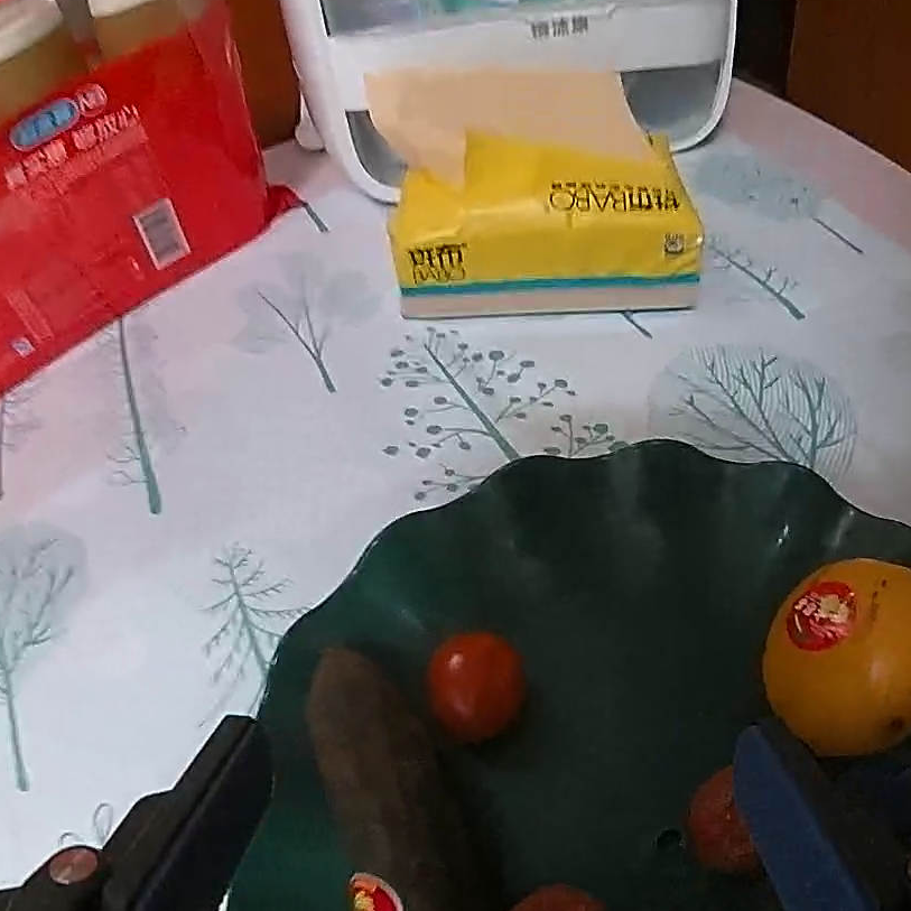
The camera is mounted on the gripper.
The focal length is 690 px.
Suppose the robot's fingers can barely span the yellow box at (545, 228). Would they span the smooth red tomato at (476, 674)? yes
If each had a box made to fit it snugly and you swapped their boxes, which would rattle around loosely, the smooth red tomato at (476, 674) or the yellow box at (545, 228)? the smooth red tomato
